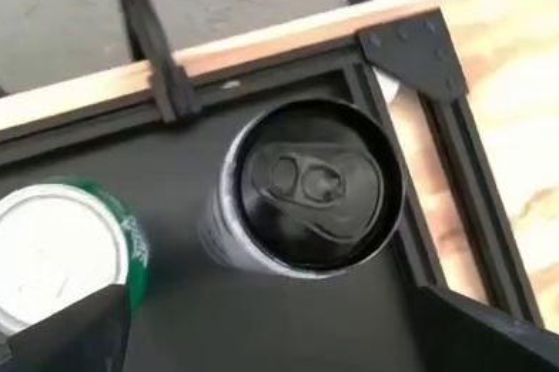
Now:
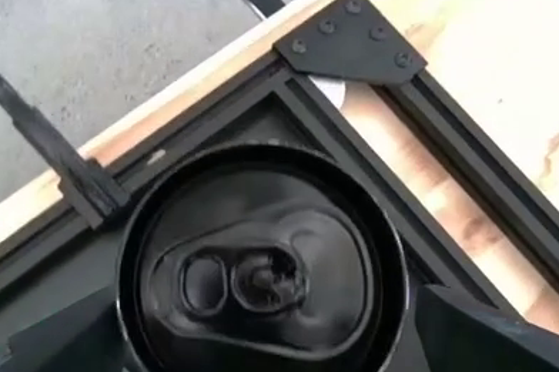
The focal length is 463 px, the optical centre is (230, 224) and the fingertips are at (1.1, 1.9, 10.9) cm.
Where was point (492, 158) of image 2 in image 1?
[486, 187]
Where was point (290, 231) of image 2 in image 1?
[344, 163]
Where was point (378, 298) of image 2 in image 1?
[377, 224]
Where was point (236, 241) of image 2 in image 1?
[312, 156]
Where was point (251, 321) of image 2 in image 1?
[303, 207]
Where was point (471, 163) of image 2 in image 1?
[469, 184]
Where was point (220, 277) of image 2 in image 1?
[294, 175]
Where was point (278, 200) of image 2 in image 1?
[343, 143]
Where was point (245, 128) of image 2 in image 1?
[307, 90]
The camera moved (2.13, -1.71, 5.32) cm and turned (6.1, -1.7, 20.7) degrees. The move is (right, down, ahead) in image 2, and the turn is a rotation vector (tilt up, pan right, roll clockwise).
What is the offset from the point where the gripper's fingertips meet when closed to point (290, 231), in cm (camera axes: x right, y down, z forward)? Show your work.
Match in image 1: (344, 163)
Lens distortion: small
Without the rotation = (344, 163) rotated by (-6.1, 1.7, -20.7) degrees = (337, 173)
Parallax in y = 173 − 231 = -58 px
Pixels from centre = 173 − 224 = -51 px
Depth = (focal length × move down − pixels from centre × move ahead) ÷ parallax = (463 × (-1.71) − (-51) × 5.32) ÷ (-58) = (-791.73 − (-271.32)) ÷ (-58) = -520.41 ÷ (-58) = 9.0 cm
Right of the camera = (x − centre x) × depth ÷ focal length = (290 − 230) × 9.0 ÷ 463 = 1.2 cm
Down from the camera = (y − centre y) × depth ÷ focal length = (231 − 224) × 9.0 ÷ 463 = 0.1 cm
From the fingertips = (right, down, depth) − fingertips = (1.2, 0.1, 9.0) − (1.1, 1.9, 10.9) = (0.1, -1.8, -1.9) cm
If I closed now, would that point be between the fingertips? no
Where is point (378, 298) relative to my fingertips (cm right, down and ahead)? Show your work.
Match in image 1: (377, 224)
Lens distortion: small
Without the rotation = (377, 224) rotated by (-6.1, 1.7, -20.7) degrees = (391, 218)
Parallax in y = 218 − 298 = -80 px
Pixels from centre = 218 − 224 = -6 px
Depth = (focal length × move down − pixels from centre × move ahead) ÷ parallax = (463 × (-1.71) − (-6) × 5.32) ÷ (-80) = (-791.73 − (-31.92)) ÷ (-80) = -759.81 ÷ (-80) = 9.5 cm
Right of the camera = (x − centre x) × depth ÷ focal length = (378 − 230) × 9.5 ÷ 463 = 3.0 cm
Down from the camera = (y − centre y) × depth ÷ focal length = (298 − 224) × 9.5 ÷ 463 = 1.5 cm
From the fingertips = (right, down, depth) − fingertips = (3.0, 1.5, 9.5) − (1.1, 1.9, 10.9) = (1.9, -0.4, -1.4) cm
If I closed now, would that point be between the fingertips? maybe
